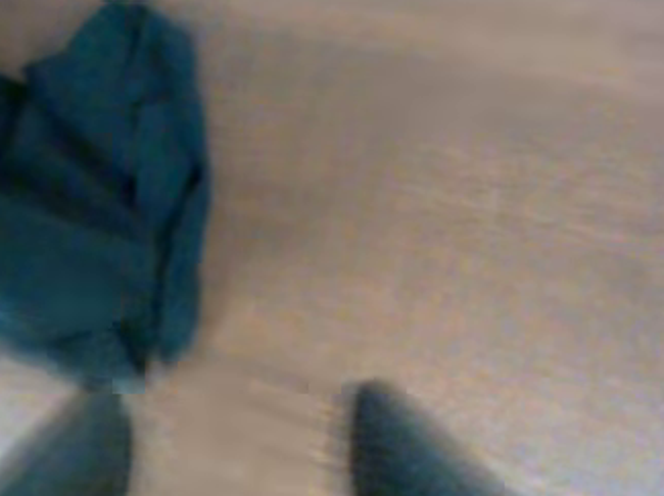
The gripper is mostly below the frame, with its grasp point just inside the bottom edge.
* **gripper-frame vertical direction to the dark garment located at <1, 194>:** down
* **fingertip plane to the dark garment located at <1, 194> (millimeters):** 323
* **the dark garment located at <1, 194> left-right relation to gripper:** left
